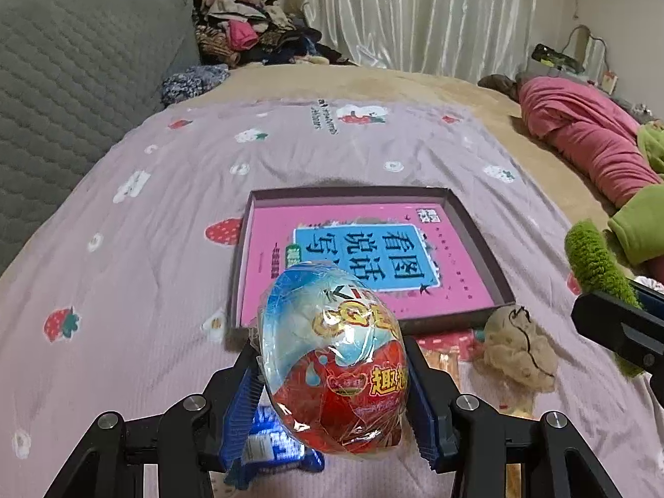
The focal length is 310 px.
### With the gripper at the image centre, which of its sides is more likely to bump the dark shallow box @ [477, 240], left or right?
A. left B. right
B

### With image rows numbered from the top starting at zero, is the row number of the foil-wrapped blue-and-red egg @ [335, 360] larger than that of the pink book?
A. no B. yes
B

